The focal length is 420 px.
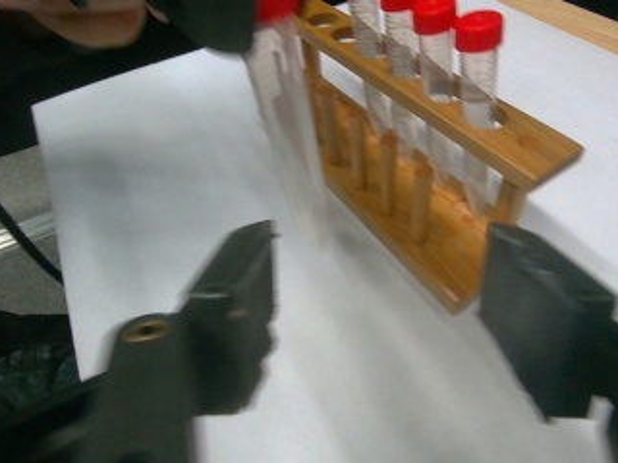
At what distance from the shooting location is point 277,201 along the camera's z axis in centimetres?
30.7

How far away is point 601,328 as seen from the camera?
6.6cm

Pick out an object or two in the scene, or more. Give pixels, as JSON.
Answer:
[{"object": "wooden rack", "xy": [431, 157]}]

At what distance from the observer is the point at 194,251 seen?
285 mm

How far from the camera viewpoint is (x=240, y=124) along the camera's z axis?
37.4 cm

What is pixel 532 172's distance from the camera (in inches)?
6.97

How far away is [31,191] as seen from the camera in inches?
54.28

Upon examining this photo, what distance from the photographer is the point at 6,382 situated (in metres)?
0.30

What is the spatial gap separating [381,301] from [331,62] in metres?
0.28

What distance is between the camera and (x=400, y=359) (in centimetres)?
22.0

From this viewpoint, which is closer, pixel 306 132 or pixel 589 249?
pixel 306 132

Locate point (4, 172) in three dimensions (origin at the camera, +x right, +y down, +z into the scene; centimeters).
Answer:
(-101.5, -19.7, 146.2)

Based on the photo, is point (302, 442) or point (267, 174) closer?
point (302, 442)

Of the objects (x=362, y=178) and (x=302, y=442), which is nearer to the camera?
(x=302, y=442)

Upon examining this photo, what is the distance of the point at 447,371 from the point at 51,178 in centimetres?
33.6

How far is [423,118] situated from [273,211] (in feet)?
0.41

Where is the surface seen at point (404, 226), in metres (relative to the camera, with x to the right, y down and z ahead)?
(0.059, -0.003, 0.257)

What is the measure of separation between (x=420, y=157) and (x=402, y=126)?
0.03m
